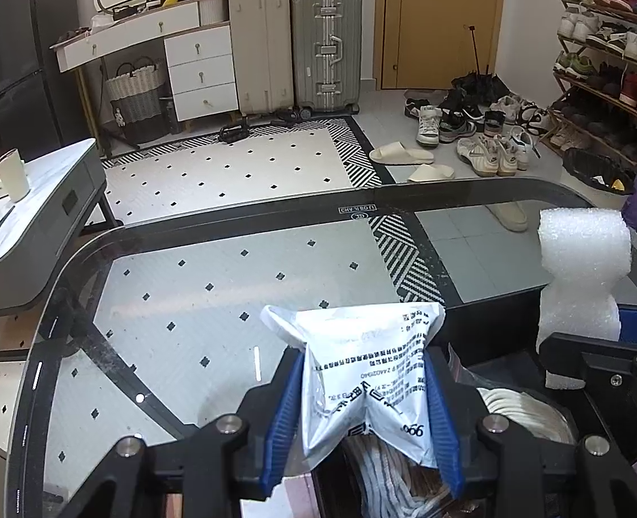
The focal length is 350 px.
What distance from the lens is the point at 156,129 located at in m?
1.707

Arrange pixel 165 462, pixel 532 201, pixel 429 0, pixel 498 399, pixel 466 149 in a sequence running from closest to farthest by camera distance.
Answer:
pixel 165 462
pixel 498 399
pixel 532 201
pixel 466 149
pixel 429 0

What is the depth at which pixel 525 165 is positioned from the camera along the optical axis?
4.133 feet

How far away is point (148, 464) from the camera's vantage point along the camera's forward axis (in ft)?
0.215

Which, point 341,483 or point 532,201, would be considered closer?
point 341,483

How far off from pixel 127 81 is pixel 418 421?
2.002 meters

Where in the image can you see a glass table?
(207, 298)

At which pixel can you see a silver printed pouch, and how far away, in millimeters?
[366, 373], 116 millimeters

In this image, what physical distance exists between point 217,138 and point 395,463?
1751mm

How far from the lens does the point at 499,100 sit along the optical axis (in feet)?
5.675

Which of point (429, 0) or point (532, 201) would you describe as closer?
point (532, 201)

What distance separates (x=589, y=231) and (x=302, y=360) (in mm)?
111

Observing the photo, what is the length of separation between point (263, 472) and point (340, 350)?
6.1 cm

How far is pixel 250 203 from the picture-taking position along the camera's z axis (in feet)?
1.270

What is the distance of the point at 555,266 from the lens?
0.341 feet

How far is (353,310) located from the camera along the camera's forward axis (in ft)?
0.438

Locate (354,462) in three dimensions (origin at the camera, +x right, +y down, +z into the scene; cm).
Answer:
(1.3, 8.7, 13.0)

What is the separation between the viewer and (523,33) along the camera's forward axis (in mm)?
1618

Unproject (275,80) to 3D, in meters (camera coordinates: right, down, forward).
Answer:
(-0.241, -0.901, 1.596)
